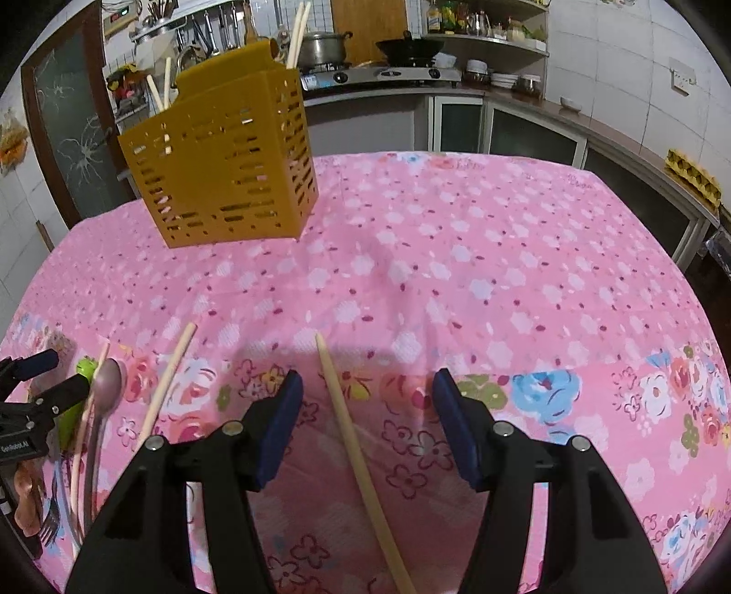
The spot at pixel x=474, y=246 is at a depth of 0.19 m.
The real-world distance between the spot at pixel x=288, y=527 and the spot at pixel x=306, y=511 is approximately 0.01 m.
Measured from the camera, the spot at pixel x=410, y=254 is 0.18 m away.
Measured in 3D, the distance from the spot at pixel x=297, y=261 to the spot at pixel x=401, y=423 is 0.13 m.
Between the spot at pixel x=288, y=527 and the spot at pixel x=419, y=251, the lens is nearest to the spot at pixel x=288, y=527.
